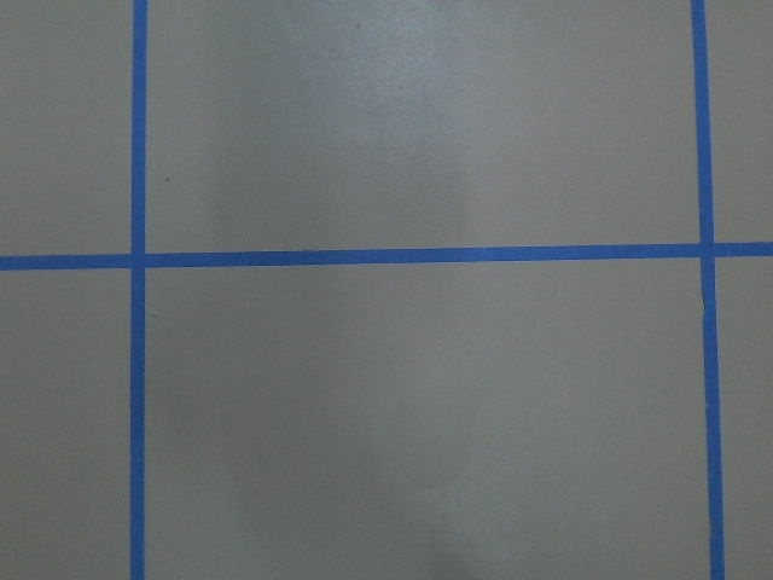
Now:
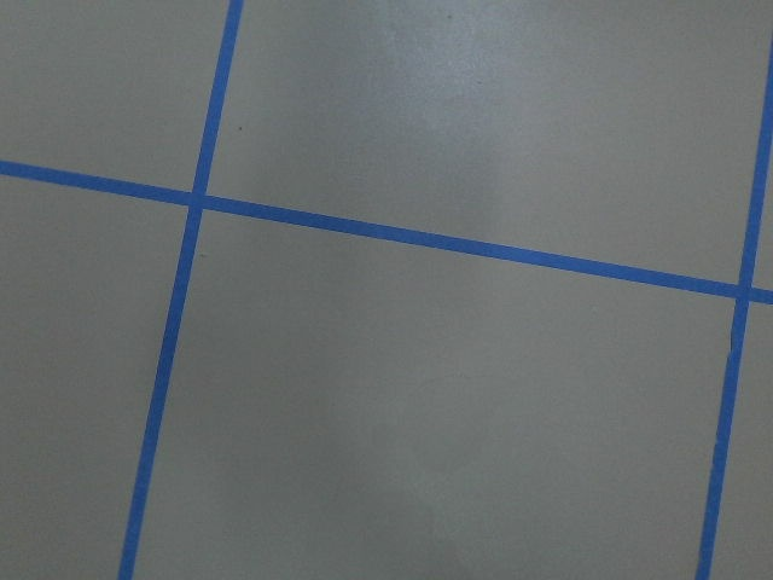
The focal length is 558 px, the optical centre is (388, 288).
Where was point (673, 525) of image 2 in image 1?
[678, 497]
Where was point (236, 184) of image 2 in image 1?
[174, 236]
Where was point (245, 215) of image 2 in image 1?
[189, 266]
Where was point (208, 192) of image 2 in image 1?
[147, 251]
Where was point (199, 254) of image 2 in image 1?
[151, 314]
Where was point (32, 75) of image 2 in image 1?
out of view
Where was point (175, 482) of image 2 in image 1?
[170, 548]
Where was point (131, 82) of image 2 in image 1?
[49, 154]
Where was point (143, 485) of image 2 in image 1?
[138, 556]
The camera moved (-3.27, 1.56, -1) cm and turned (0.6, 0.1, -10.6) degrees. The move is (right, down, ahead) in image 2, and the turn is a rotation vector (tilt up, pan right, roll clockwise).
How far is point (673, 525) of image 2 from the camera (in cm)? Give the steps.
Same point in image 1: (678, 497)
Lens distortion: small
Corrected for the turn = (678, 497) rotated by (-0.6, -0.1, 10.6) degrees = (634, 553)
Disparity in x = 634 − 673 = -39 px
Pixels from centre = 634 − 388 = 246 px
Depth = (focal length × move right − pixels from centre × move ahead) ÷ disparity = (558 × (-3.27) − 246 × (-1)) ÷ (-39) = (-1824.66 − (-246)) ÷ (-39) = -1578.66 ÷ (-39) = 40.5 cm
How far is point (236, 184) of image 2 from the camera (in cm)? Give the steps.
Same point in image 1: (174, 236)
Lens distortion: small
Corrected for the turn = (174, 236) rotated by (-0.6, -0.1, 10.6) degrees = (186, 203)
Disparity in x = 186 − 236 = -50 px
Pixels from centre = 186 − 388 = -202 px
Depth = (focal length × move right − pixels from centre × move ahead) ÷ disparity = (558 × (-3.27) − (-202) × (-1)) ÷ (-50) = (-1824.66 − 202) ÷ (-50) = -2026.66 ÷ (-50) = 40.5 cm
